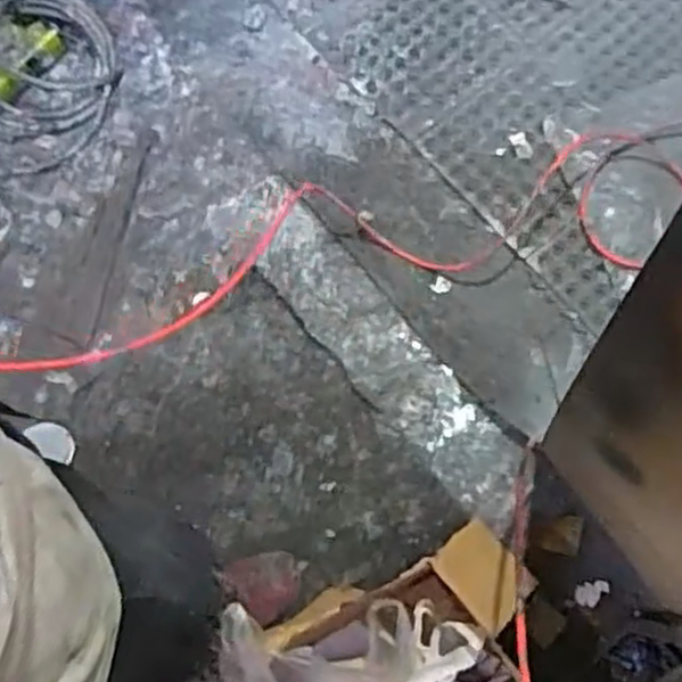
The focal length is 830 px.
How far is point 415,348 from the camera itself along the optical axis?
4.846ft

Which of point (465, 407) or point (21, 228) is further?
point (21, 228)

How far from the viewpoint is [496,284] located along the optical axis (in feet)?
4.942

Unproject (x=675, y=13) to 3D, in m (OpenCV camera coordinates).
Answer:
(0.666, -0.638, 1.652)

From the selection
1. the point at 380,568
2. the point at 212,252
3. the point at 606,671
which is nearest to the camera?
the point at 606,671

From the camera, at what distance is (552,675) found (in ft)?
4.147

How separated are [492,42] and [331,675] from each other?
4.023ft

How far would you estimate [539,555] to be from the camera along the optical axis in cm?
136.0

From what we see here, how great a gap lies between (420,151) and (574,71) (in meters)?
0.349

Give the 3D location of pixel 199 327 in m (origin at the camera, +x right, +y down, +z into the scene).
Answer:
(-0.247, -0.017, 1.515)

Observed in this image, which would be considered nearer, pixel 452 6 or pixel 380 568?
pixel 380 568

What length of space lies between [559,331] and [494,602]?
0.548 m

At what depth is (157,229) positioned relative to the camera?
1603 mm

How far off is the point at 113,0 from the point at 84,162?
0.362 meters

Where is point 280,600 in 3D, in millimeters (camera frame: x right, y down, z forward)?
(-95, 432, 1346)

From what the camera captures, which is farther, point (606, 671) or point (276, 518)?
point (276, 518)

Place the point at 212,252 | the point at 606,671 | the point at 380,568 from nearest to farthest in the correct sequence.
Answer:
the point at 606,671 < the point at 380,568 < the point at 212,252

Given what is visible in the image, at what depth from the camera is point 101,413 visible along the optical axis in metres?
1.478

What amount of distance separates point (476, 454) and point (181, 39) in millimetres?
1017

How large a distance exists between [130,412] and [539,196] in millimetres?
836

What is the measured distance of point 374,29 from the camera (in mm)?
1694

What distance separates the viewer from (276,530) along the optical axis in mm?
1420

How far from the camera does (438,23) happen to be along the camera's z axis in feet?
5.542
